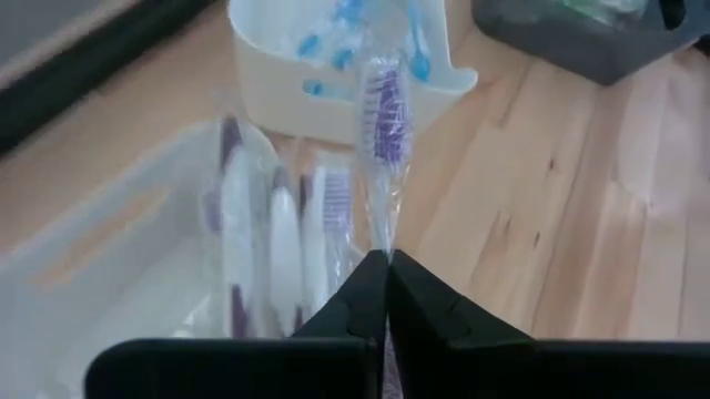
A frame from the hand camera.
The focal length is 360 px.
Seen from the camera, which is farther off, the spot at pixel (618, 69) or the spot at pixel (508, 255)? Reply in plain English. In this photo, of the spot at pixel (618, 69) and the spot at pixel (508, 255), the more distant one is the spot at pixel (618, 69).
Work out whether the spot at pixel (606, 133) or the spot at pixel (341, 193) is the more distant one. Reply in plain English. Of the spot at pixel (606, 133) and the spot at pixel (341, 193), the one farther from the camera is the spot at pixel (606, 133).
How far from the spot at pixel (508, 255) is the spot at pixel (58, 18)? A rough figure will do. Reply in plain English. The actual distance between the spot at pixel (58, 18) and the spot at pixel (508, 255) is close to 35 cm.
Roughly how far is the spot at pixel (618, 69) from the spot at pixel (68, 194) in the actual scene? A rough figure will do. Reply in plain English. The segment joining the spot at pixel (618, 69) and the spot at pixel (68, 194) has a length of 48 cm.
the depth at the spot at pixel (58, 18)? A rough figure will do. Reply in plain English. The photo places the spot at pixel (58, 18) at a depth of 23 cm.
